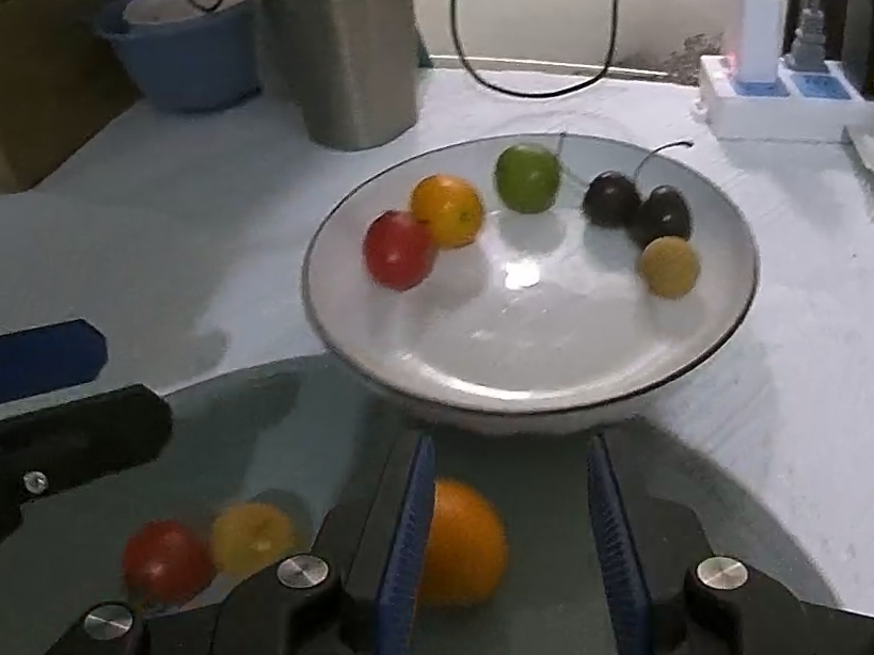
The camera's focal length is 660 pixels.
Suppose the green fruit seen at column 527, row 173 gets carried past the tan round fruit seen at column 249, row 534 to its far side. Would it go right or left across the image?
Left
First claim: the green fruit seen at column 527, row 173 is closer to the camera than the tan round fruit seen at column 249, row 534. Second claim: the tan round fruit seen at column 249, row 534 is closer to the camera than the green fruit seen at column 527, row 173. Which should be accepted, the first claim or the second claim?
The second claim
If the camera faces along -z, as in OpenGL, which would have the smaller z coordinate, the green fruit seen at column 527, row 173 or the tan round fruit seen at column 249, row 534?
The green fruit
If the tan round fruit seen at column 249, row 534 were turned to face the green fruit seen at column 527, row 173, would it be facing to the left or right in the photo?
Right
